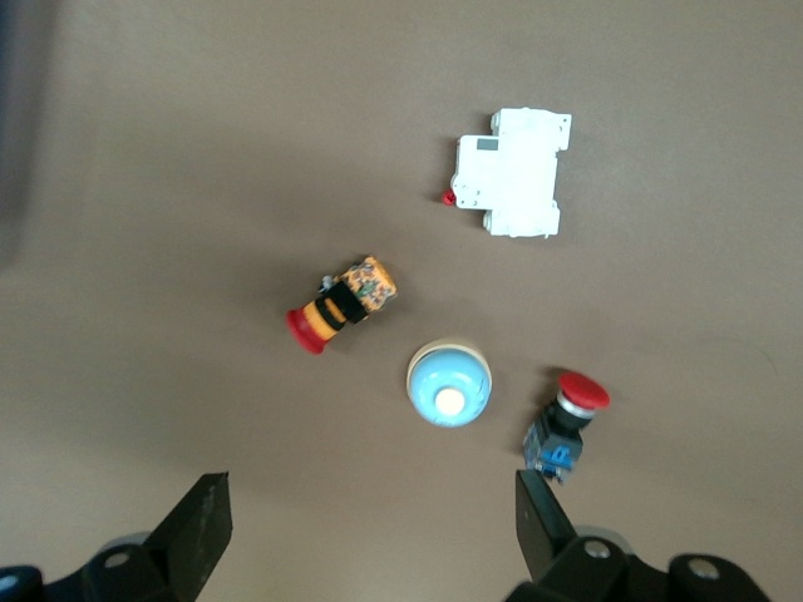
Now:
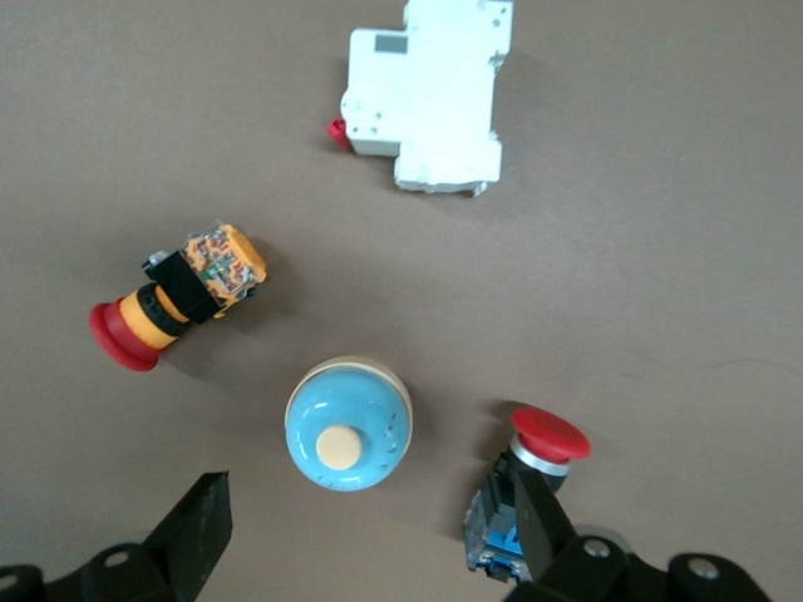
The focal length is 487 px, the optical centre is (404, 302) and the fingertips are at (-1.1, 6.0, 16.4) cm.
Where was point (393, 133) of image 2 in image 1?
[487, 203]
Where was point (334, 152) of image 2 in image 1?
[442, 204]
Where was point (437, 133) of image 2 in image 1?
[517, 204]
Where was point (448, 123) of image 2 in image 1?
[525, 197]
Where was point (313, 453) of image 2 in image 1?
[431, 405]
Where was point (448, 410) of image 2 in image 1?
[514, 372]
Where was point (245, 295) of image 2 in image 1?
[385, 306]
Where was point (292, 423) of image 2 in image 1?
[415, 385]
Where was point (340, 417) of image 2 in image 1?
[448, 382]
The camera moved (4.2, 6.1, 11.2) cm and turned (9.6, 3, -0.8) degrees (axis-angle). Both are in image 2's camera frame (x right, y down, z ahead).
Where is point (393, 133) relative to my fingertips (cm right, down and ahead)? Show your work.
Match in image 1: (487, 203)
Lens distortion: small
Without the rotation = (487, 203) rotated by (-9.6, -3, 0.8) degrees = (460, 287)
Disparity in y = 287 - 133 = 154 px
Pixels from centre = 287 - 302 = -15 px
Depth = (focal length × move down - pixels from centre × move ahead) / disparity = (487 × 6.1 - (-15) × 11.2) / 154 = (2970.7 - (-168)) / 154 = 3138.7 / 154 = 20.4 cm
Right of the camera = (x - centre x) × depth / focal length = (393 - 404) × 20.4 / 487 = -0.5 cm
Down from the camera = (y - centre y) × depth / focal length = (133 - 302) × 20.4 / 487 = -7.1 cm
From the fingertips = (right, down, depth) - fingertips = (-0.5, -7.1, 20.4) - (-1.1, 6.0, 16.4) = (0.6, -13.1, 4.0) cm
Would closing now pinch that exact spot? no
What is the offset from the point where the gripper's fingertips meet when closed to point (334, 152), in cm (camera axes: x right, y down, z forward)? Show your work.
Match in image 1: (442, 204)
Lens distortion: small
Without the rotation = (442, 204) rotated by (-9.6, -3, 0.8) degrees = (417, 287)
Disparity in y = 287 - 152 = 135 px
Pixels from centre = 287 - 302 = -15 px
Depth = (focal length × move down - pixels from centre × move ahead) / disparity = (487 × 6.1 - (-15) × 11.2) / 135 = (2970.7 - (-168)) / 135 = 3138.7 / 135 = 23.2 cm
Right of the camera = (x - centre x) × depth / focal length = (334 - 404) × 23.2 / 487 = -3.3 cm
Down from the camera = (y - centre y) × depth / focal length = (152 - 302) × 23.2 / 487 = -7.1 cm
From the fingertips = (right, down, depth) - fingertips = (-3.3, -7.1, 23.2) - (-1.1, 6.0, 16.4) = (-2.2, -13.1, 6.8) cm
Would closing now pinch that exact spot? no
